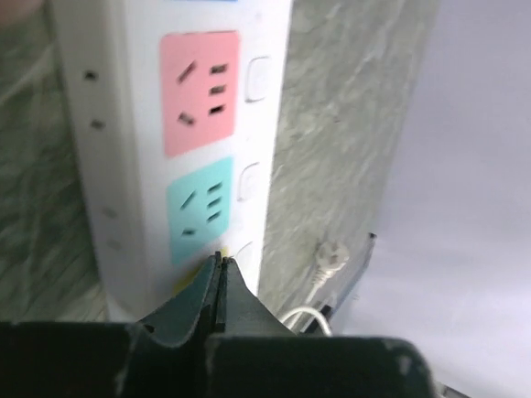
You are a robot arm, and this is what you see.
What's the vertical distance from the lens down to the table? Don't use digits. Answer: eleven centimetres
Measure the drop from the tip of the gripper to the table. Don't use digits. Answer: four centimetres
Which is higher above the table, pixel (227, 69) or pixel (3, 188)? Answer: pixel (227, 69)
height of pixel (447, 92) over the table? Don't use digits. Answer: four centimetres
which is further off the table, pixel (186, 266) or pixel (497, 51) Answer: pixel (497, 51)
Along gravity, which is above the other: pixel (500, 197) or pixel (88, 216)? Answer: pixel (500, 197)
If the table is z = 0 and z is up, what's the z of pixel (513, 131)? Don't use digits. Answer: thirteen centimetres
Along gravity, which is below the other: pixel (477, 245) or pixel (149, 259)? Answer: pixel (149, 259)
